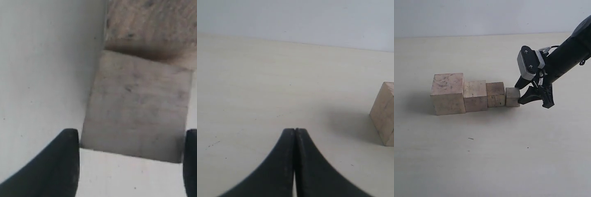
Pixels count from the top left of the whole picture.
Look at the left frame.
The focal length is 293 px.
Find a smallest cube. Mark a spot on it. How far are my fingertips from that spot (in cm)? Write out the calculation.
Where the fingertips would meet: pixel (129, 146), depth ≈ 12.0 cm
Smallest cube: pixel (137, 117), depth ≈ 11.0 cm
Forward = object depth − fingertip depth = 11.0 − 12.0 = -1.0 cm
Right of the fingertips ≈ 0.3 cm
Down from the fingertips ≈ -1.4 cm
Distance = √(forward² + right² + down²) = √((-1.0)² + 0.3² + (-1.4)²) = 1.7 cm
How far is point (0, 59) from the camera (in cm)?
15.2
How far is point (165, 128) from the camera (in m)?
0.111
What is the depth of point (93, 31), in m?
0.162
